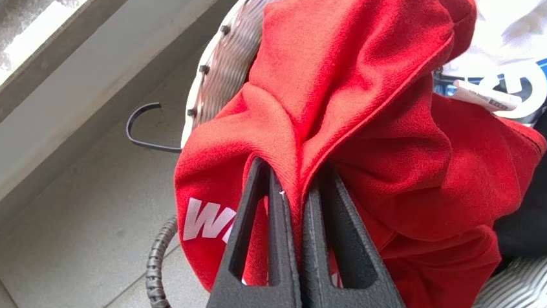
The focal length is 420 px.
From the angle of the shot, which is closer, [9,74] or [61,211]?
[9,74]

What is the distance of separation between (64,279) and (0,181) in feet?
0.74

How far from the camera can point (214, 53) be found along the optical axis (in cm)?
38.0

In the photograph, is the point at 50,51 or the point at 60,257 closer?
the point at 50,51

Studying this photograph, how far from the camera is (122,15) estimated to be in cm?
50.6

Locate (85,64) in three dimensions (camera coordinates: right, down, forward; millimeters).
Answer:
(-244, -115, 534)

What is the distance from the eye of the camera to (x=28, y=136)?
575mm

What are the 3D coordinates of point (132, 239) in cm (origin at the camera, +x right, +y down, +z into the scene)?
(-25.3, 15.1, 72.7)

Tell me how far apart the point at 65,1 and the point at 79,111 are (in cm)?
18.9

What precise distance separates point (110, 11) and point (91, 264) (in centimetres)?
46.3

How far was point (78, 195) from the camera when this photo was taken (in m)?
0.74

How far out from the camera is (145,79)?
688 mm

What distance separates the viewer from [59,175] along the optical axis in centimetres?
74.3

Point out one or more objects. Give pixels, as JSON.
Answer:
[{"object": "garment", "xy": [368, 70]}, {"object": "black hook", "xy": [128, 129]}]

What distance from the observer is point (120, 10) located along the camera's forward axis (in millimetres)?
497

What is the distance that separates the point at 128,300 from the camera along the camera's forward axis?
720mm

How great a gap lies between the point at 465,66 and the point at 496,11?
44 mm

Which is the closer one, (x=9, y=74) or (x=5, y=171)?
(x=9, y=74)
